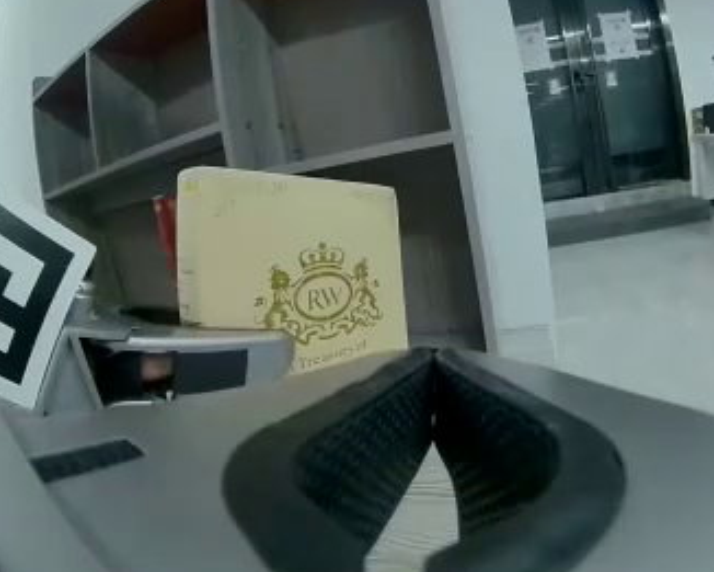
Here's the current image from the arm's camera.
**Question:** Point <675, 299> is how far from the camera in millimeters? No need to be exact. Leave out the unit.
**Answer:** 1258

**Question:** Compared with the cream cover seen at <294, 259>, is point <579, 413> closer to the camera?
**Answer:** Yes

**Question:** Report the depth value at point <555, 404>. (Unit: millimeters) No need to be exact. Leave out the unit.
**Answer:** 71

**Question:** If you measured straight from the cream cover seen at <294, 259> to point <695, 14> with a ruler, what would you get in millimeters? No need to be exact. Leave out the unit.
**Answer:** 3678

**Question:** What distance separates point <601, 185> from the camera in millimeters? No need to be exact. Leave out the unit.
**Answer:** 2297

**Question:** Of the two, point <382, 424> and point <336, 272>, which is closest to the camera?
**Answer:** point <382, 424>

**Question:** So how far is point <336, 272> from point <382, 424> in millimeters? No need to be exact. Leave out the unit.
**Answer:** 142

